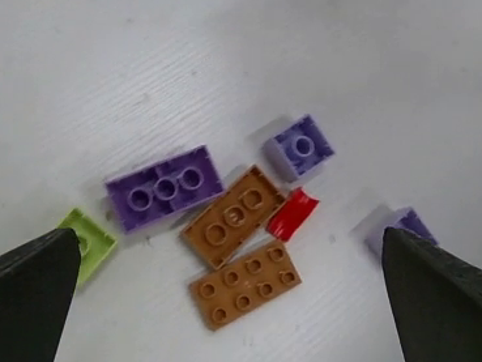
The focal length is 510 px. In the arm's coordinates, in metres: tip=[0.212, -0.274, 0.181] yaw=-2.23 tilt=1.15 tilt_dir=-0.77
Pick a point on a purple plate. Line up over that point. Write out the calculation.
Purple plate: at (165, 187)
Spot straight below the gripper: (175, 277)
Offset right in the image ~ -0.009 m
Offset up in the image ~ 0.050 m
Image right, in the arm's axes = (cos(yaw), sin(yaw)) = (cos(-2.23), sin(-2.23)) = (-0.612, -0.790)
Image up, in the arm's axes = (-sin(yaw), cos(yaw)) = (0.790, -0.612)
Move = offset right * image right + offset up * image up = -0.009 * (-0.612, -0.790) + 0.050 * (0.790, -0.612) = (0.045, -0.023) m
New position = tip + move = (0.212, -0.274) + (0.045, -0.023) = (0.257, -0.297) m
Length of the move = sqrt(0.045**2 + (-0.023)**2) = 0.051 m
Lined up before moving (within 0.02 m)? 0.051 >= 0.02, so no
